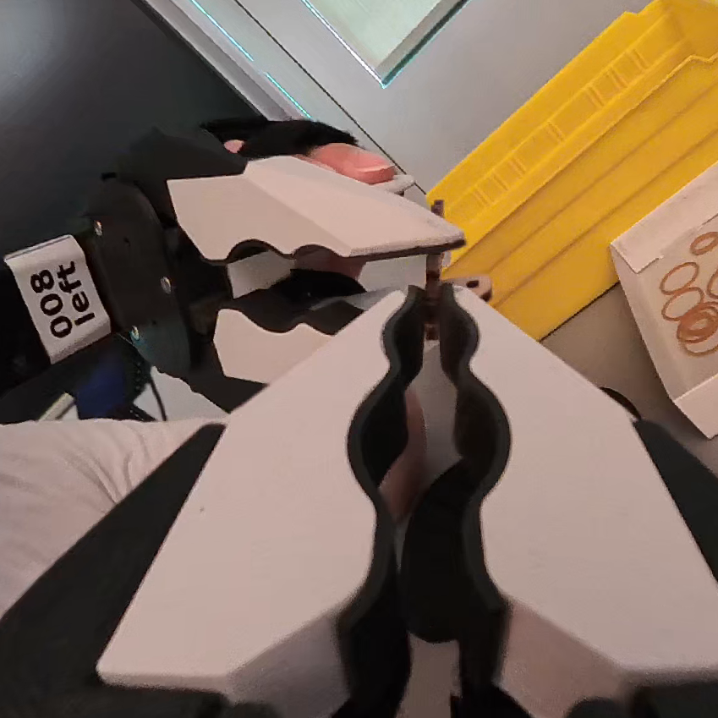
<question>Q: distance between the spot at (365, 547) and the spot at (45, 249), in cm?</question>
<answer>21.1 centimetres.</answer>
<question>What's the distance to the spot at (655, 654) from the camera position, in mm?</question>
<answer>63 millimetres.</answer>
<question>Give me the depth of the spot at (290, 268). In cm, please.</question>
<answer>24.3 centimetres.</answer>
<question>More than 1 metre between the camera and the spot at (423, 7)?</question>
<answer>Yes.</answer>
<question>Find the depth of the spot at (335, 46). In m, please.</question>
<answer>2.722 metres.</answer>
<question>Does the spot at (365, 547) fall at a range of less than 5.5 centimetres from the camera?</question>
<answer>No.</answer>
